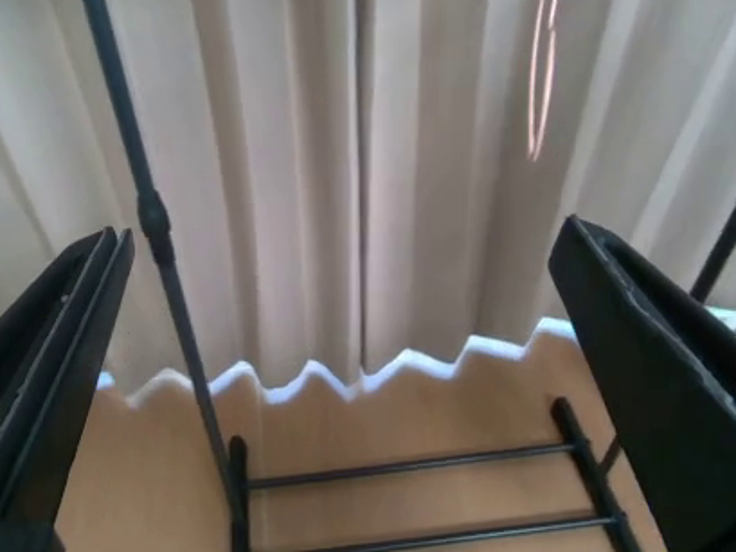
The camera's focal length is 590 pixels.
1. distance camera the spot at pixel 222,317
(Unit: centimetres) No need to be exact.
130 centimetres.
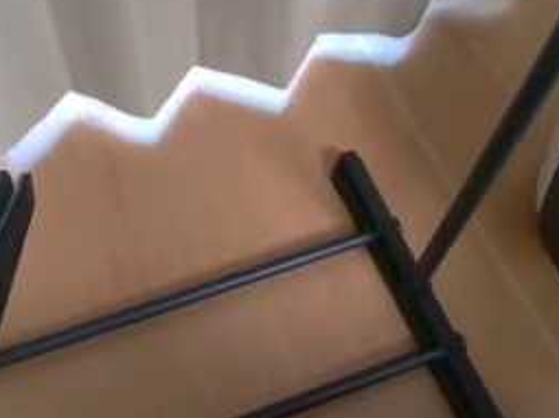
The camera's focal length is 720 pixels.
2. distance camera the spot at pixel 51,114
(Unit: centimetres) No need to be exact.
97 centimetres.
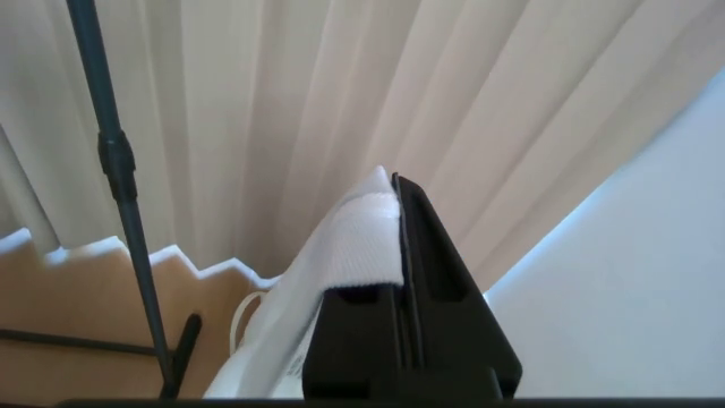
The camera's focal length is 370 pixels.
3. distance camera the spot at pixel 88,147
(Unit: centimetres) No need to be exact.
92 centimetres.
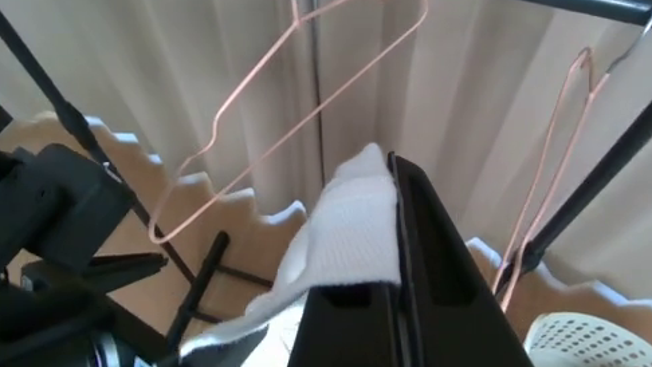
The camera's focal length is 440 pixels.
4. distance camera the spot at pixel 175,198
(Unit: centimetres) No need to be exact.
162 centimetres.
